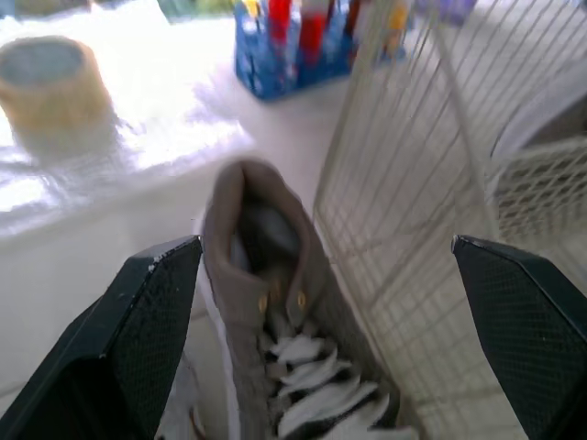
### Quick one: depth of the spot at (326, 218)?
30.4 centimetres.

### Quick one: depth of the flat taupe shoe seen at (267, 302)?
18.6 centimetres.

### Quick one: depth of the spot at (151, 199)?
30.0 centimetres.

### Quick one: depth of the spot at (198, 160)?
32.8 centimetres.

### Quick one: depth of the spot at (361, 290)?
27.7 centimetres.

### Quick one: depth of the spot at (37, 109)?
30.9 centimetres.

